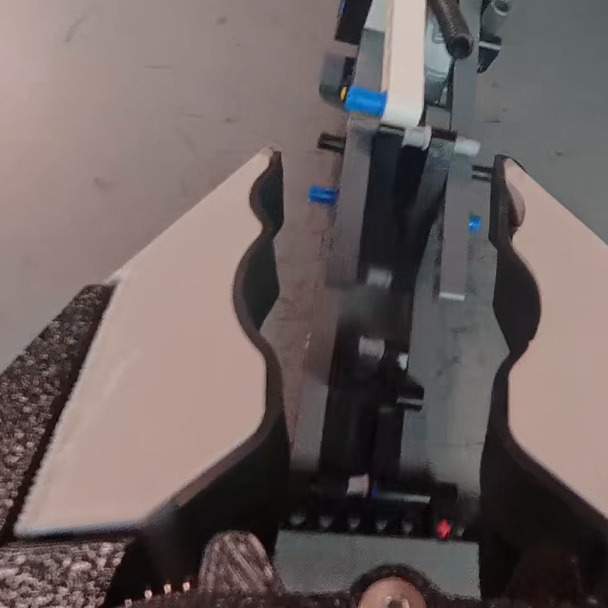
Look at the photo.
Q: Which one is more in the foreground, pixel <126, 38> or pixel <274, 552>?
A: pixel <274, 552>
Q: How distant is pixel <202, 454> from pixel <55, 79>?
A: 7.5 in
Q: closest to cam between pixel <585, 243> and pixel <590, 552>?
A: pixel <590, 552>
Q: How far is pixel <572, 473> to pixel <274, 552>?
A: 5.2 in
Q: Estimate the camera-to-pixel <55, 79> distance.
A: 8.7 in
